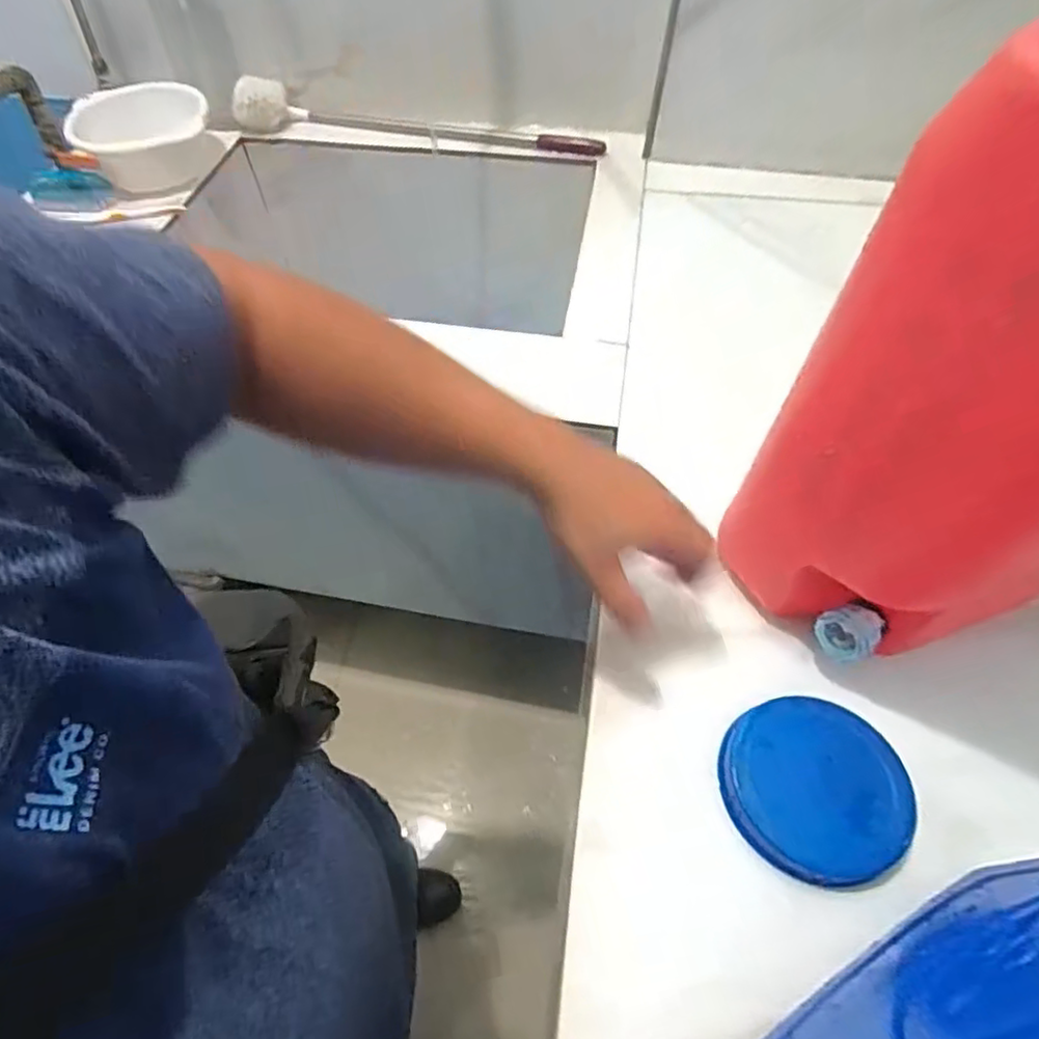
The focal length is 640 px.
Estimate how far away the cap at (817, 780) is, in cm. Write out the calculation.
Edge pixels: (720, 792), (914, 792)
Physical size ≈ 13.7 cm
Apparent size = 914 − 720 = 194 px
Distance = focal length × physical size / apparent size = 640 × 13.7 / 194 = 45.2 cm
